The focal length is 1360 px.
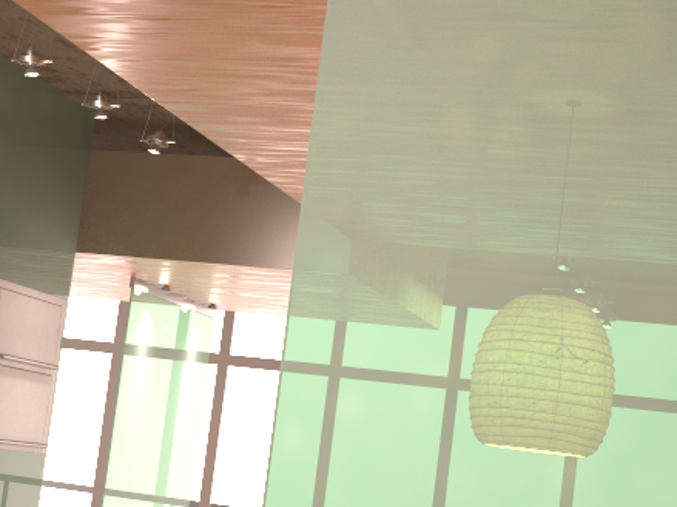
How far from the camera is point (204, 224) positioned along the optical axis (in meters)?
7.21

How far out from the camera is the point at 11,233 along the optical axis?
6760 millimetres

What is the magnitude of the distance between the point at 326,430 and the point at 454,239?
0.22m

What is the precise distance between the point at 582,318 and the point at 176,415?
785 centimetres

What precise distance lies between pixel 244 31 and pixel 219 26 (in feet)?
0.23

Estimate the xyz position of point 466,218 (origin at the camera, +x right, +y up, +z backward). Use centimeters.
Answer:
(12, 3, -129)

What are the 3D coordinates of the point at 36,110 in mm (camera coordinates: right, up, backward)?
(-1529, 722, -6917)

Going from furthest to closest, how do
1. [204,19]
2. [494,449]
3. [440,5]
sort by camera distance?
1. [204,19]
2. [440,5]
3. [494,449]

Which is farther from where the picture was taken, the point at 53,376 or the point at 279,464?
the point at 53,376

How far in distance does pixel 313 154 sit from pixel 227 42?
8.59ft

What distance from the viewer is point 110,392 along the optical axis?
12017 mm

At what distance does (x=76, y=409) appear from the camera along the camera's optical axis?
12093 mm

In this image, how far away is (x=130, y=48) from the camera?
4073mm

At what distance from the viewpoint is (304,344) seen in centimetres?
131

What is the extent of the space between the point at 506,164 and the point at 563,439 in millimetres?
263

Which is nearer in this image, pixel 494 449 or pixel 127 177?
pixel 494 449

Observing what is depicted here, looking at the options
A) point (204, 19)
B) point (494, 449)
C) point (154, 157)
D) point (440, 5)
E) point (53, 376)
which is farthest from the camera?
point (154, 157)

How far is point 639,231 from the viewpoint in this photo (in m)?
1.24

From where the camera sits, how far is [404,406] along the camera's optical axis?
1269 millimetres

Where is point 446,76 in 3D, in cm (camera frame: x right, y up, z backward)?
(10, 17, -132)

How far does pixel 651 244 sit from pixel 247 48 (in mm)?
2811

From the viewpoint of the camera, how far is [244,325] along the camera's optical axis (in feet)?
38.6

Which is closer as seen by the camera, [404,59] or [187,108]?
[404,59]
